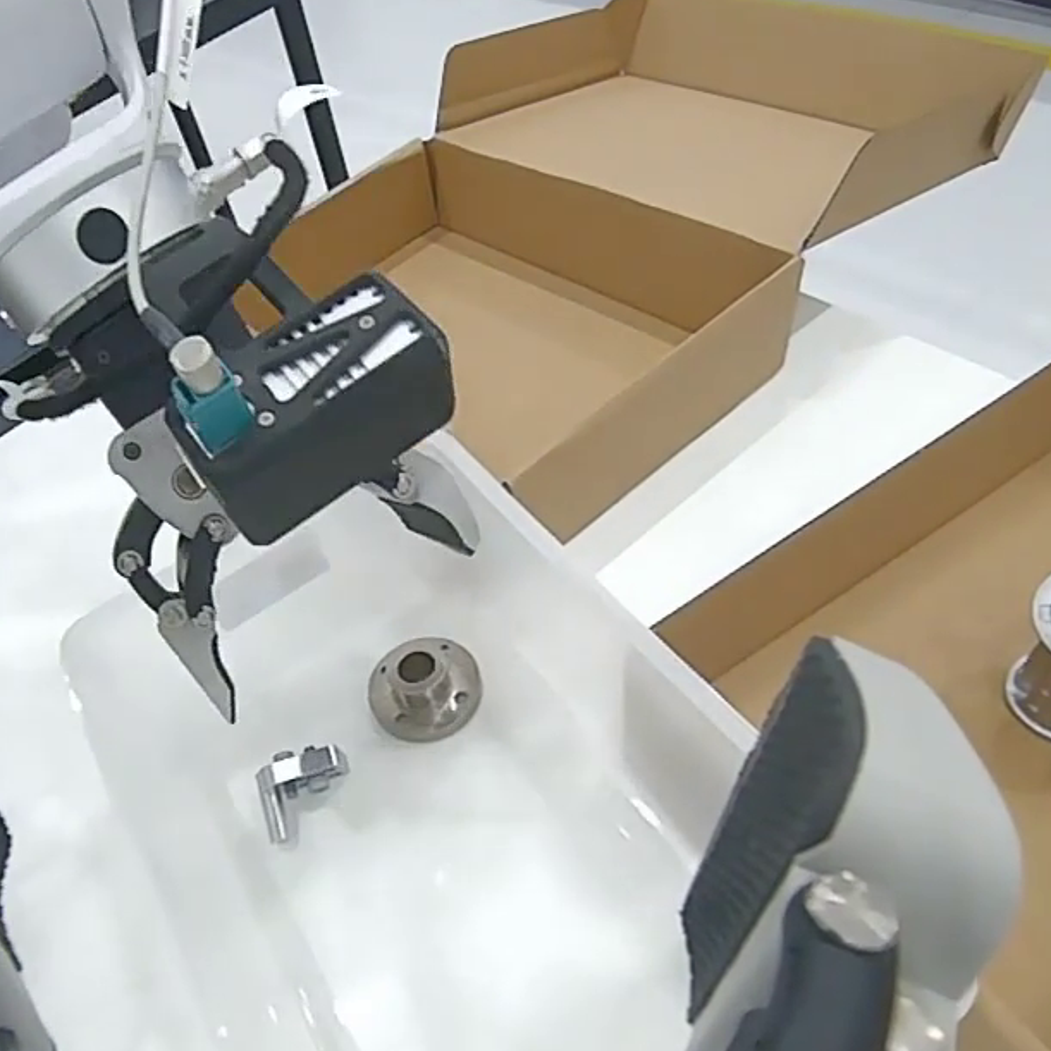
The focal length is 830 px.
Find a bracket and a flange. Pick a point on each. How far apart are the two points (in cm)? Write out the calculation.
Bracket: pixel (289, 773), depth ≈ 37.7 cm
Flange: pixel (424, 694), depth ≈ 38.3 cm
Difference across the image ≈ 7.0 cm
Depth difference = 38.3 - 37.7 = 0.6 cm
Straight-line distance = √(difference across the image² + depth difference²) = √(7.0² + 0.6²) = 7.0 cm
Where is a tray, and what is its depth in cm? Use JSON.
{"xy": [528, 941], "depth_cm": 32.5}
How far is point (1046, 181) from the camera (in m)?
1.374
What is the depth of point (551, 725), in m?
0.375
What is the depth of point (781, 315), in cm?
45.1
